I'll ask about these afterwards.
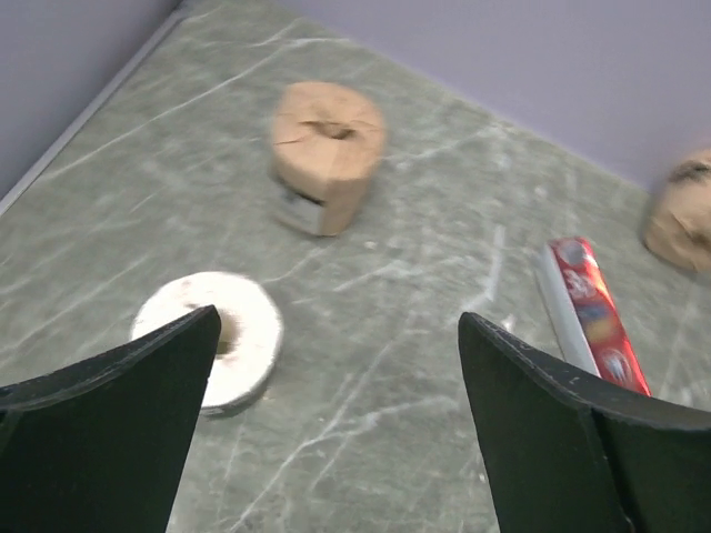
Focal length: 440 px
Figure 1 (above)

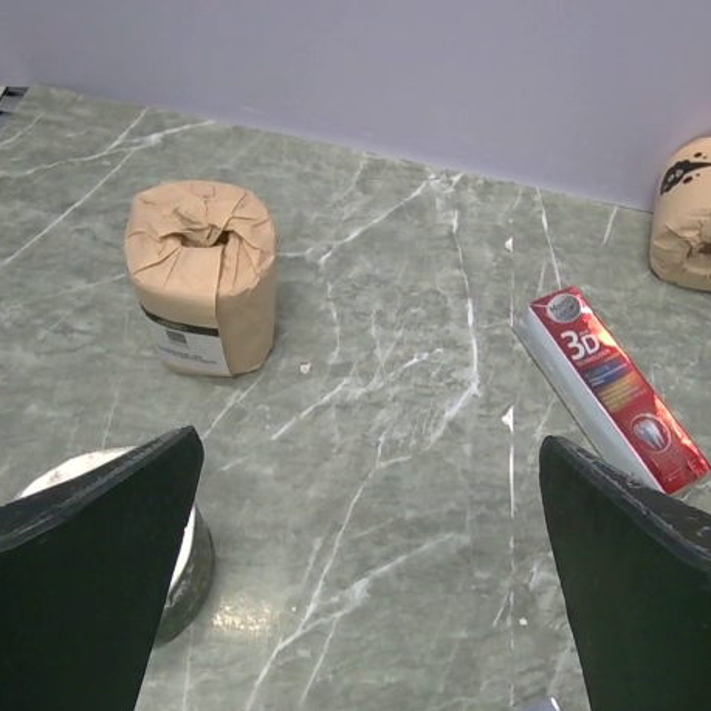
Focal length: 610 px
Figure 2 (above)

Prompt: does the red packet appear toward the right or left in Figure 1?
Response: right

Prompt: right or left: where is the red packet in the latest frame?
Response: right

